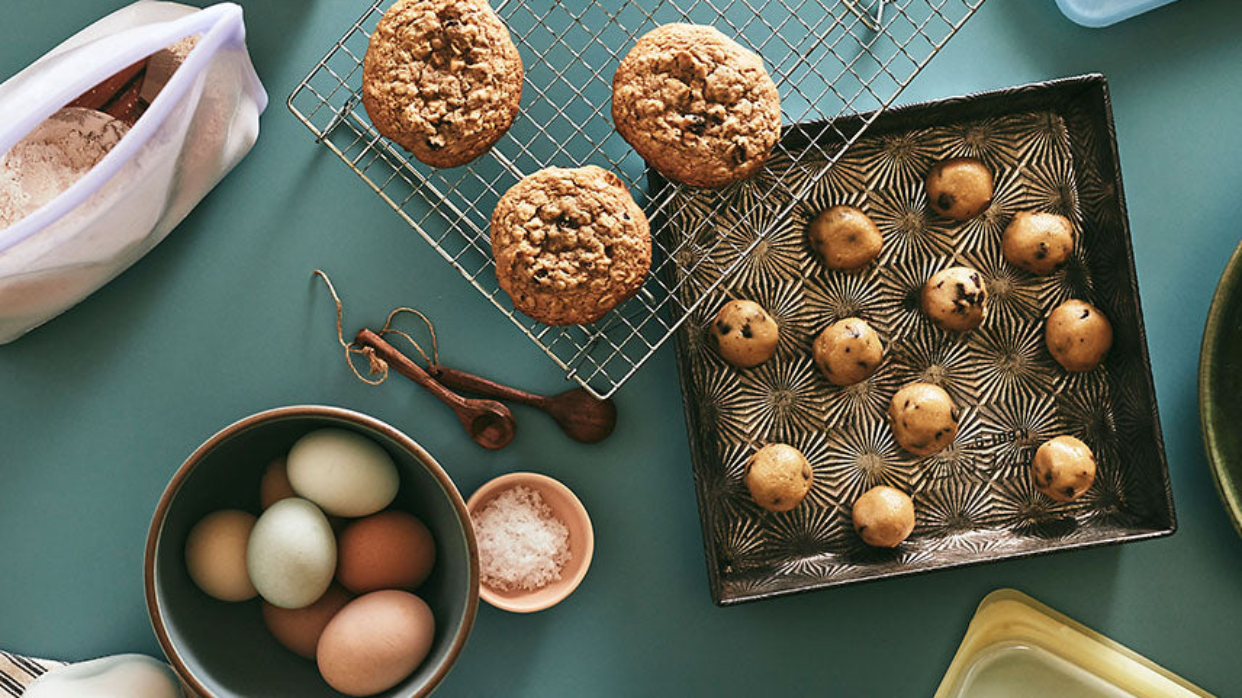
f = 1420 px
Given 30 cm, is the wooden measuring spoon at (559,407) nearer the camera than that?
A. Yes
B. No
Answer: B.
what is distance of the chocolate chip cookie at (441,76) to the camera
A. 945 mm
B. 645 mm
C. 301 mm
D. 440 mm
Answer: B.
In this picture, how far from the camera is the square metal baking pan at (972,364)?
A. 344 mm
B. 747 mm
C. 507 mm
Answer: B.
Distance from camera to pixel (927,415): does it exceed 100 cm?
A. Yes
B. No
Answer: B.
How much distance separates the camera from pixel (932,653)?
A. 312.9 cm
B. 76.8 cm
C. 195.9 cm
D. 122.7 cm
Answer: B.
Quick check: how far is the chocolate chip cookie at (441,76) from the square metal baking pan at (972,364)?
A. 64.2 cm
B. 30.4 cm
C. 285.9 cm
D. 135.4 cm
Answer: B.
